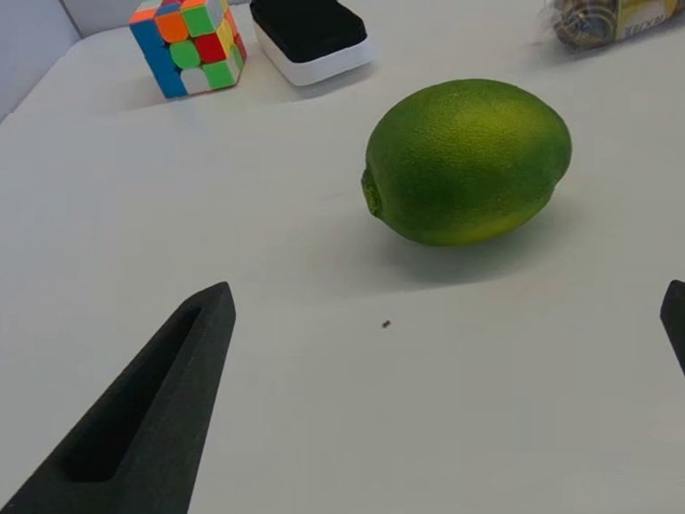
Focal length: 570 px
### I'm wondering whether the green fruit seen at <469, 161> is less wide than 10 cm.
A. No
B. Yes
B

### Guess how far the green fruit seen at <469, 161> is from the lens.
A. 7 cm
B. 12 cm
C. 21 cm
C

